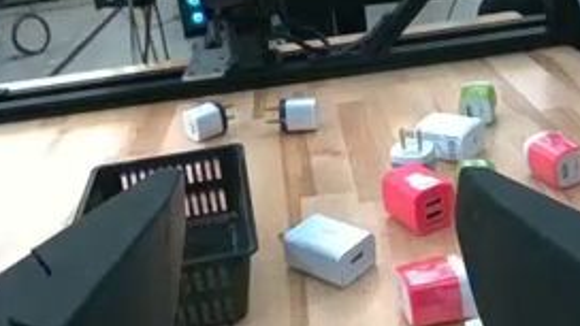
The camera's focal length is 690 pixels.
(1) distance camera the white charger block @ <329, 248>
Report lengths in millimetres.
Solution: about 419 millimetres
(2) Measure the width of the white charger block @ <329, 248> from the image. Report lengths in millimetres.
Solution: about 35 millimetres
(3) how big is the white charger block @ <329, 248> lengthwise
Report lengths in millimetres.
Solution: about 54 millimetres
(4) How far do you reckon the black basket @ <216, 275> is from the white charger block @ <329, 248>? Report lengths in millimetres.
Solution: about 73 millimetres
